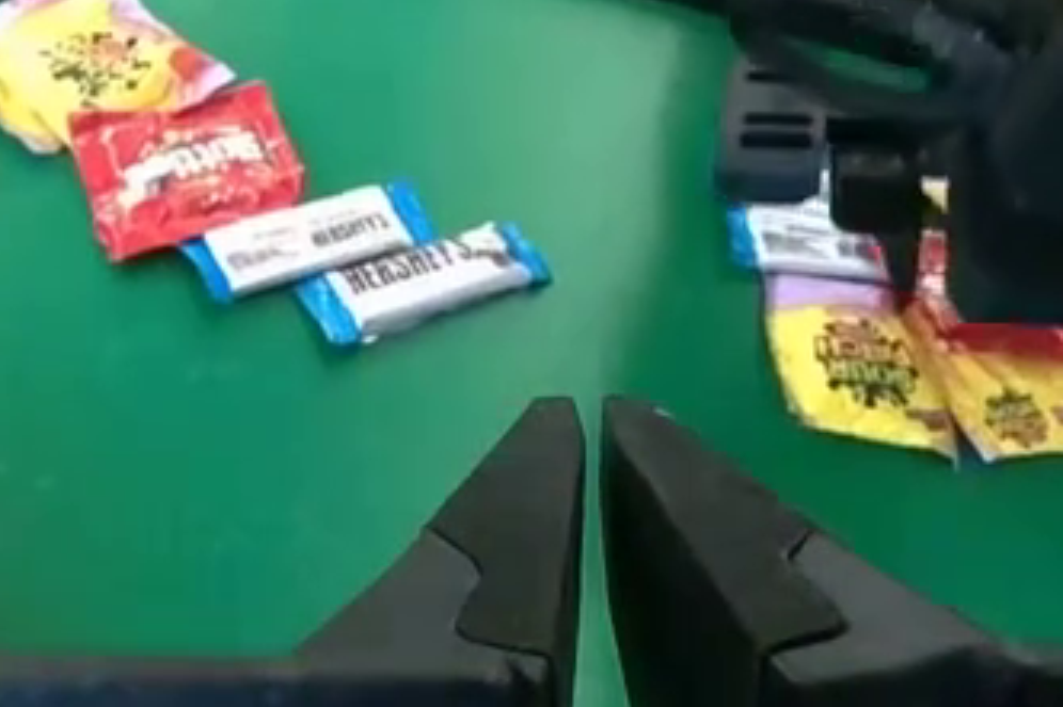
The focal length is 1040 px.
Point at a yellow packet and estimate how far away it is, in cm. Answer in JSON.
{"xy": [856, 372], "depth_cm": 39.1}
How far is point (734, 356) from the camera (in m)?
0.398
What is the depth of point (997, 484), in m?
0.378
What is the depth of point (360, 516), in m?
0.330
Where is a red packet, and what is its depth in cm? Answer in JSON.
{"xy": [187, 167], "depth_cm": 39.7}
